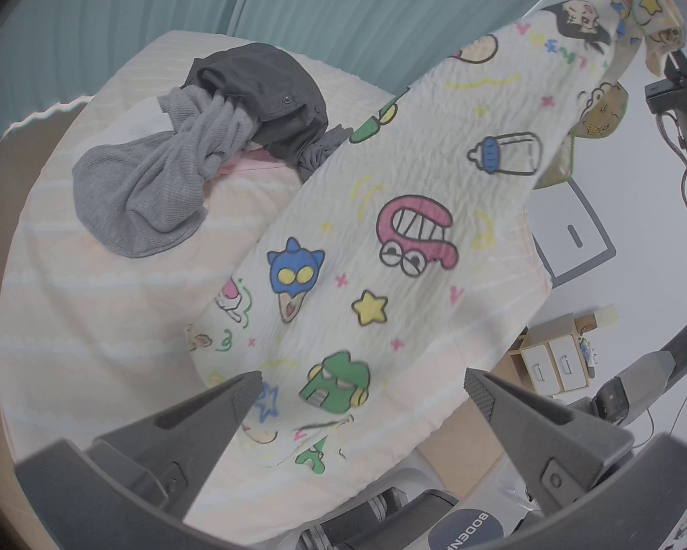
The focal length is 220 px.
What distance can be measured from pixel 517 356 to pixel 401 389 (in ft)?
4.716

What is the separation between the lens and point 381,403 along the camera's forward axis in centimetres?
24.6

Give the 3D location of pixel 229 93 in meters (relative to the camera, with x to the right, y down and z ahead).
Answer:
(-0.147, -0.223, 0.201)

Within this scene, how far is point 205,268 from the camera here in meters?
0.225

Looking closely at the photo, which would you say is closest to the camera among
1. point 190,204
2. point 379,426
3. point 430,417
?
point 190,204

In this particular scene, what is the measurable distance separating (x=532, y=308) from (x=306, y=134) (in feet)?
2.995

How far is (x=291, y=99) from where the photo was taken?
0.233 metres

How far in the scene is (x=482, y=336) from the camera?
0.409 m

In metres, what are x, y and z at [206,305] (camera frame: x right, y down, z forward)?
(-0.145, 0.032, 0.208)

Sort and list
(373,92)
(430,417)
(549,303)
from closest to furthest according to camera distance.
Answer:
(430,417) → (373,92) → (549,303)

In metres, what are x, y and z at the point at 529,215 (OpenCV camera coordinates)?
(1.222, -0.387, 1.090)

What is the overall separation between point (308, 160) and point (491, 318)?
52.9cm

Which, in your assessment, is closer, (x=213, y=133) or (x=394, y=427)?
(x=213, y=133)

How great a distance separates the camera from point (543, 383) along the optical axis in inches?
37.20

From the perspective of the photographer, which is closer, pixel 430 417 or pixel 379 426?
pixel 379 426

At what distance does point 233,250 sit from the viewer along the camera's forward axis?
250 millimetres

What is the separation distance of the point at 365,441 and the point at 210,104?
43.7cm

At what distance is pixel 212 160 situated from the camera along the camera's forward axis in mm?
213

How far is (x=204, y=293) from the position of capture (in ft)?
0.691

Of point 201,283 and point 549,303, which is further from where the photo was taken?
point 549,303

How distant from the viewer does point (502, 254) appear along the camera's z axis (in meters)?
0.656

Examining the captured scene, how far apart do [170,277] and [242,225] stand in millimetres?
112

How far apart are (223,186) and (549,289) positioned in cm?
143.5
